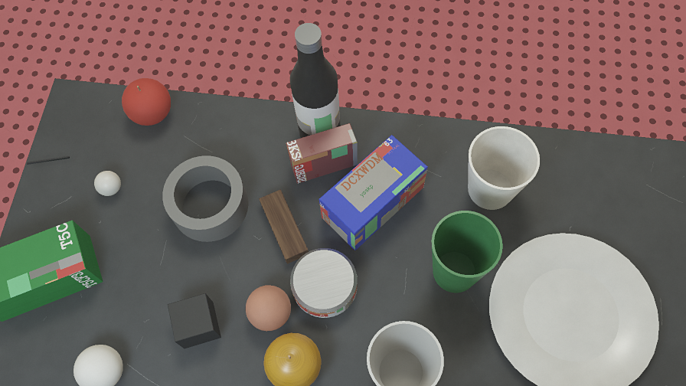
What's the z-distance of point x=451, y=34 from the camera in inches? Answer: 80.9 in
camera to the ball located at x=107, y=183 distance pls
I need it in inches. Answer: 36.3 in
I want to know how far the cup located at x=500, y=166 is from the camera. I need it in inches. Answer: 36.7 in
